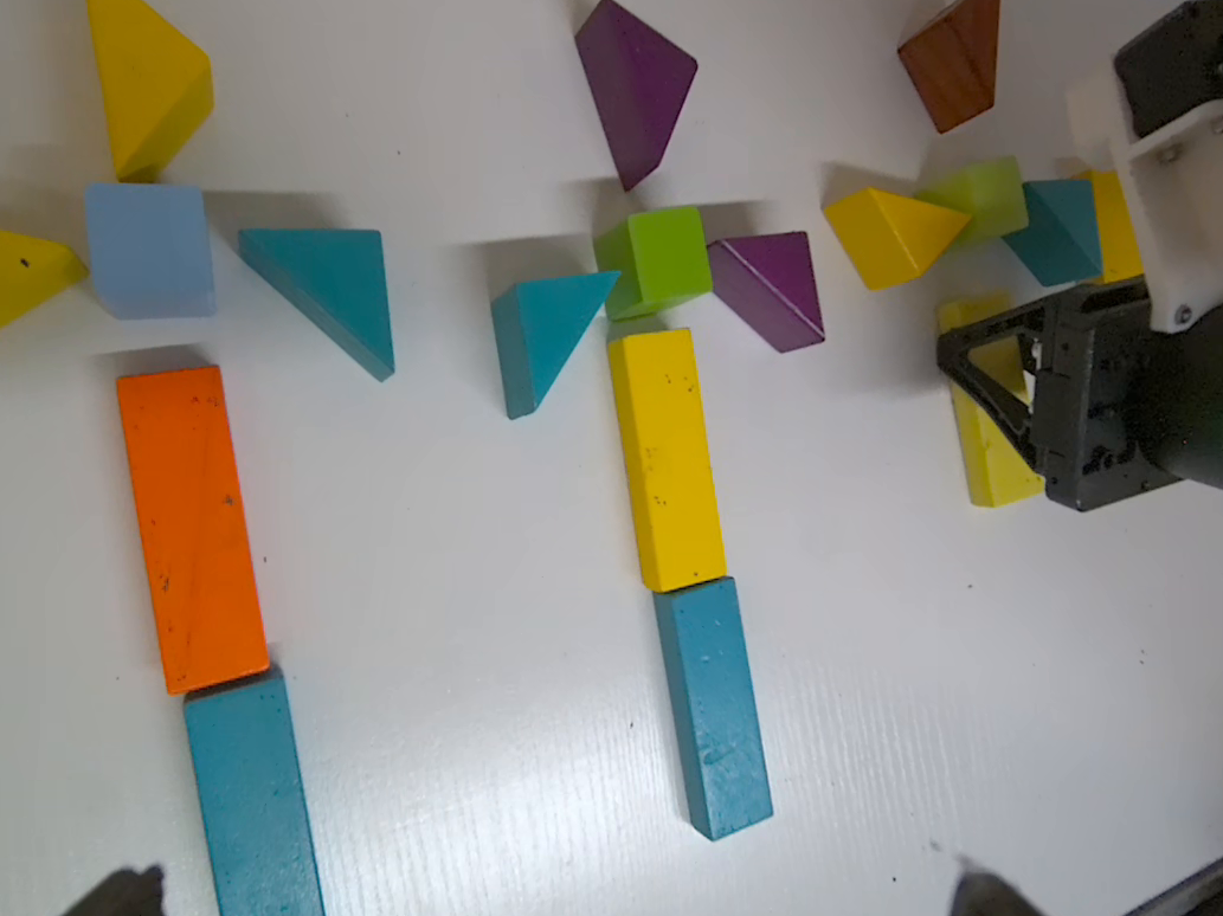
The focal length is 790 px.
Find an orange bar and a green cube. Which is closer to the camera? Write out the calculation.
Orange bar: pixel (168, 405), depth ≈ 23.5 cm
Green cube: pixel (657, 247), depth ≈ 27.9 cm
Compare the depths: 23.5 < 27.9
Closer: orange bar
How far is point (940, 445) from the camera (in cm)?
36.1
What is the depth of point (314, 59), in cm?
26.6
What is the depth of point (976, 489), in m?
0.364
